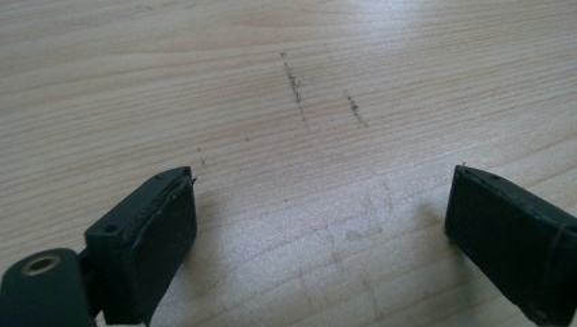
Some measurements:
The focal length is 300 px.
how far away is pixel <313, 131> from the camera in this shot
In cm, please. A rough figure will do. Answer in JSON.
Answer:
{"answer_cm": 12}
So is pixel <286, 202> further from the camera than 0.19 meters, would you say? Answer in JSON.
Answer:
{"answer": false}
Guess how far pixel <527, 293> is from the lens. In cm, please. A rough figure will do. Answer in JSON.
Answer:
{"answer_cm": 6}
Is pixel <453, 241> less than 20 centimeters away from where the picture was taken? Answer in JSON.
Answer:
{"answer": true}
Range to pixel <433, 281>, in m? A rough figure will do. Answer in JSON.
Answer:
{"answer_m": 0.09}
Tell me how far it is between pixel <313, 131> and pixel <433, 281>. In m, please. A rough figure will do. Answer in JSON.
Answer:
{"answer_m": 0.07}
